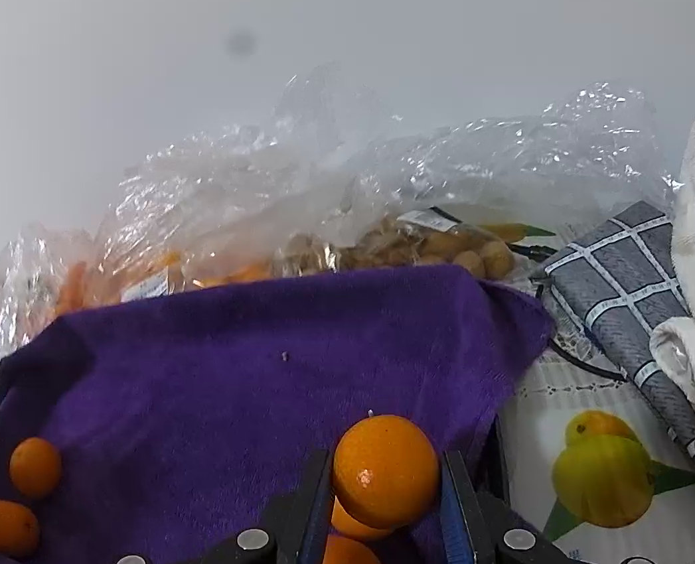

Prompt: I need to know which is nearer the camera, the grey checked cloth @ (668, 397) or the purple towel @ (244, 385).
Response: The grey checked cloth.

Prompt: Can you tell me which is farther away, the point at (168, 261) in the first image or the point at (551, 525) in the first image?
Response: The point at (168, 261) in the first image.

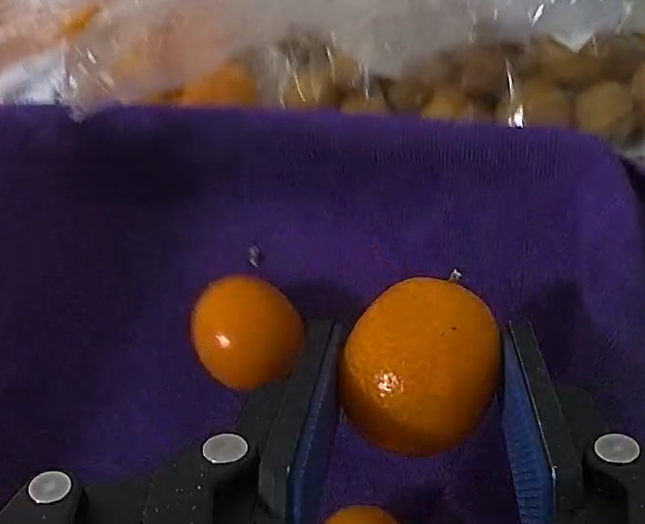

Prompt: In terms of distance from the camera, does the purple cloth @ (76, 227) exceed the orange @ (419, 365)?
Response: Yes.

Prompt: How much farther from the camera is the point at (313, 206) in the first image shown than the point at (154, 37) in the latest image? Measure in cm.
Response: 5.9 cm.

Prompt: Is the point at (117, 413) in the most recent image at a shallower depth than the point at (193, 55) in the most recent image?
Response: Yes.

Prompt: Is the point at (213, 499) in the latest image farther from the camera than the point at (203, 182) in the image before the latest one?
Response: No.

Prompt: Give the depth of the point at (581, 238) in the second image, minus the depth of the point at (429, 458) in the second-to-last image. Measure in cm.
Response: 4.7 cm.

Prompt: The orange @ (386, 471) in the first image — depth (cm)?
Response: 9.5 cm.

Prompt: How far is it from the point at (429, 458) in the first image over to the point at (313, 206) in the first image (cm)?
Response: 20.2 cm.

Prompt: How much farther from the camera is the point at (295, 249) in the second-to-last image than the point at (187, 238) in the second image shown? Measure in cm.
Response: 6.5 cm.

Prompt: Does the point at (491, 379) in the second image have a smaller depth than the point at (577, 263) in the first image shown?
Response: Yes.

